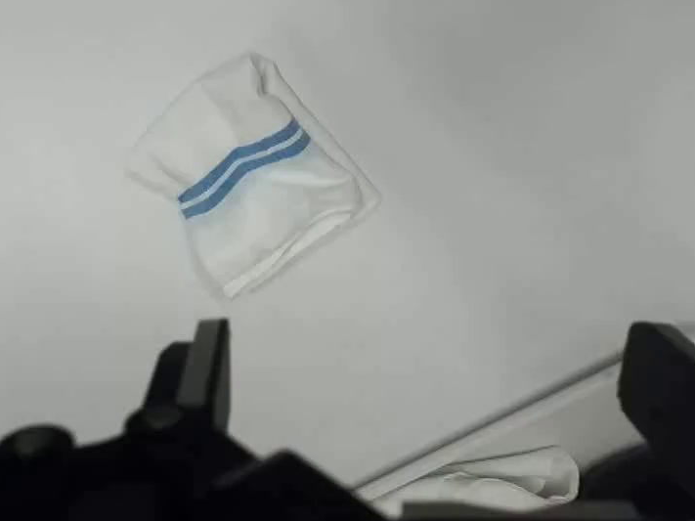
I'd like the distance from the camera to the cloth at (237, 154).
Close to 59.4 cm.
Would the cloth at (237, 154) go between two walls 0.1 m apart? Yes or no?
No
